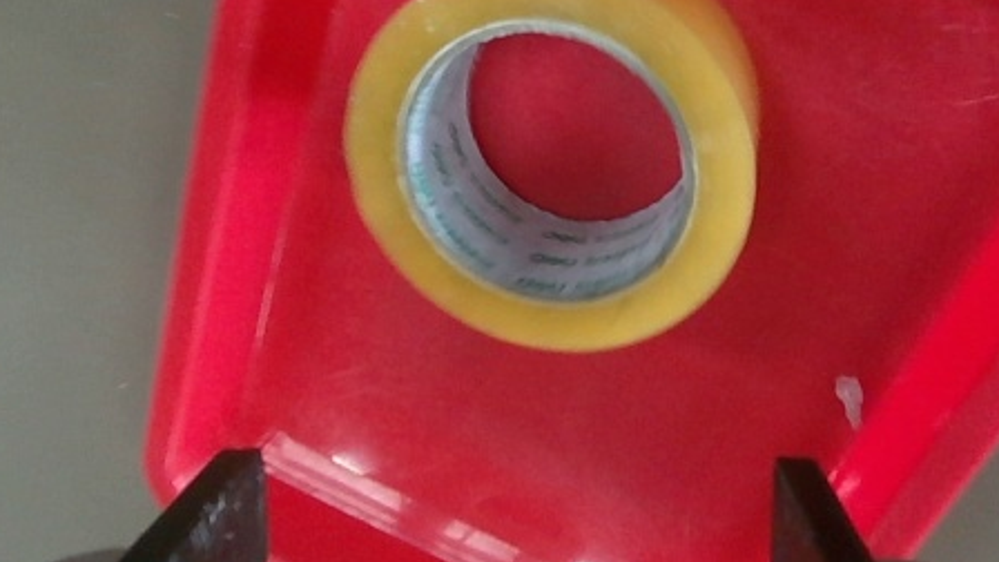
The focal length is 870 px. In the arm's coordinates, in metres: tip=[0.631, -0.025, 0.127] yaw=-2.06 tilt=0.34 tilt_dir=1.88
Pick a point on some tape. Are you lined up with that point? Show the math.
Tape: at (540, 279)
Spot straight below the gripper: (621, 252)
Gap right in the image ≈ -0.023 m
Gap up in the image ≈ -0.009 m
Image right, in the arm's axes = (cos(yaw), sin(yaw)) = (cos(-2.06), sin(-2.06)) = (-0.470, -0.883)
Image up, in the arm's axes = (-sin(yaw), cos(yaw)) = (0.883, -0.470)
Move = gap right × image right + gap up × image up = -0.023 × (-0.470, -0.883) + (-0.009) × (0.883, -0.470) = (0.003, 0.025) m
Target = tip + move = (0.631, -0.025) + (0.003, 0.025) = (0.634, 0.000) m
Distance to move = √(0.003² + 0.025²) = 0.025 m
Lined up (within 0.02 m)? 0.025 ≥ 0.02, so no
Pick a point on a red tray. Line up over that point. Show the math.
Red tray: at (995, 103)
Spot straight below the gripper: (621, 252)
Gap right in the image ≈ 0.101 m
Gap up in the image ≈ 0.044 m
Image right, in the arm's axes = (cos(yaw), sin(yaw)) = (cos(-2.06), sin(-2.06)) = (-0.470, -0.883)
Image up, in the arm's axes = (-sin(yaw), cos(yaw)) = (0.883, -0.470)
Move = gap right × image right + gap up × image up = 0.101 × (-0.470, -0.883) + 0.044 × (0.883, -0.470) = (-0.009, -0.110) m
Target = tip + move = (0.631, -0.025) + (-0.009, -0.110) = (0.622, -0.135) m
Distance to move = √((-0.009)² + (-0.110)²) = 0.110 m
Lined up to begin with (within 0.02 m)? 0.110 ≥ 0.02, so no
